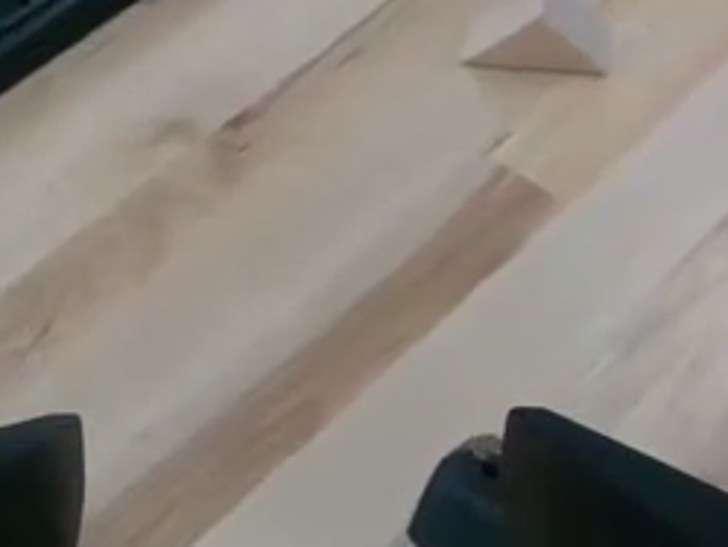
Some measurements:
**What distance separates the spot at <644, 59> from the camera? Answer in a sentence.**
I'd say 16.3 inches.

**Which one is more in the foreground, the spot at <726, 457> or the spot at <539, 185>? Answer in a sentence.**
The closer one is the spot at <726, 457>.

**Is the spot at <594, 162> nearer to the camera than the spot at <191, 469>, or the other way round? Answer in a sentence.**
The spot at <191, 469> is closest.

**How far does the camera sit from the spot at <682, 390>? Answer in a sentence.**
It's 12.8 inches away.

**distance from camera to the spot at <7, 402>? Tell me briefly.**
12.8 inches from the camera.

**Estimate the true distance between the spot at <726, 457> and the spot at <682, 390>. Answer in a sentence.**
They're about 1.0 inches apart.

